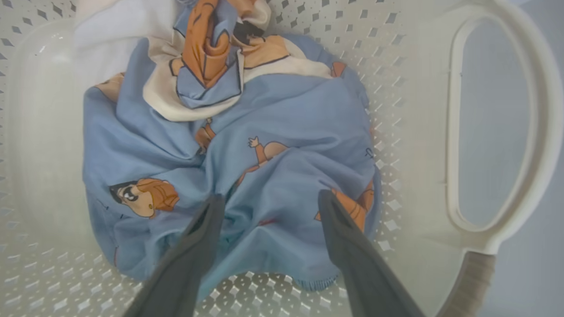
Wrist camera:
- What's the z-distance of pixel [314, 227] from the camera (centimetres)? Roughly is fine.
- 12 cm
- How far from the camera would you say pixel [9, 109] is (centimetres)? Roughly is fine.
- 15 cm
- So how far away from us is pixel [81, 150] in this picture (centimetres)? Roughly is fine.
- 17 cm
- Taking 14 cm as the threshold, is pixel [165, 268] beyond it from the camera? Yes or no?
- no
